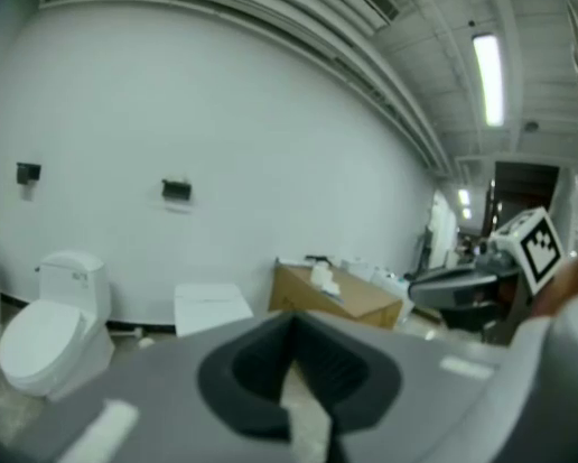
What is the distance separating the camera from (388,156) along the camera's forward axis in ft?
6.42

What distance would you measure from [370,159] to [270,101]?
1.30 metres

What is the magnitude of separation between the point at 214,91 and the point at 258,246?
1.17 metres

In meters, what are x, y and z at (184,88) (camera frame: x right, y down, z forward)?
(-0.692, -0.936, 0.796)

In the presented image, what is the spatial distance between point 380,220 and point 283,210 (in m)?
1.46

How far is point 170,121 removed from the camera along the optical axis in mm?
819

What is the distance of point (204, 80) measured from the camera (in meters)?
0.84

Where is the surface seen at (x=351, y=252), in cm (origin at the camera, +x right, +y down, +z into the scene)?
(71.7, 24.8, 187.1)

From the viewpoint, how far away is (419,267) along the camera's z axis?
2761 mm

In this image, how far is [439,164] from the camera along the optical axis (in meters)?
2.33

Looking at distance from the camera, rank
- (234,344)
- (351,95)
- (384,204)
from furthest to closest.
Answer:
(384,204)
(351,95)
(234,344)

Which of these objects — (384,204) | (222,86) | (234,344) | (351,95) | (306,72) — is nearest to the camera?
(234,344)

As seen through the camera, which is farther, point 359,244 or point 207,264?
point 359,244

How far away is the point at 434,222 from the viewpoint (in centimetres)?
336.3

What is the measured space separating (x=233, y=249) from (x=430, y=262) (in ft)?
15.90

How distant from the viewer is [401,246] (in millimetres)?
2583

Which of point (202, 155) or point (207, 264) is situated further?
point (207, 264)

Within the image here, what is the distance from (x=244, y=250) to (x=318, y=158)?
3.298 ft

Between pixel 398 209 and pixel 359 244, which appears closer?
pixel 359 244

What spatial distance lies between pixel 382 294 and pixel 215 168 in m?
1.41

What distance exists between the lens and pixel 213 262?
113.2 cm

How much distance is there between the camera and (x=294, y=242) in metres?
1.45

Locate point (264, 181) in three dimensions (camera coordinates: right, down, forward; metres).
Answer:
(-0.179, -0.375, 1.214)
